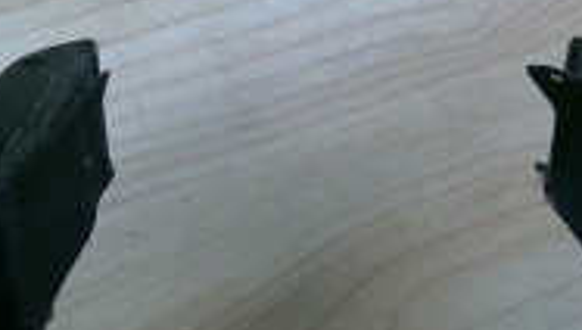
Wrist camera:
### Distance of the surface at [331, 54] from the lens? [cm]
Seen from the camera, the surface at [331, 54] lies at a depth of 15.6 centimeters.

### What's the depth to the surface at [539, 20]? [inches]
In camera coordinates, the surface at [539, 20] has a depth of 6.2 inches.

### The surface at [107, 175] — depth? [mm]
The distance between the lens and the surface at [107, 175] is 111 millimeters.

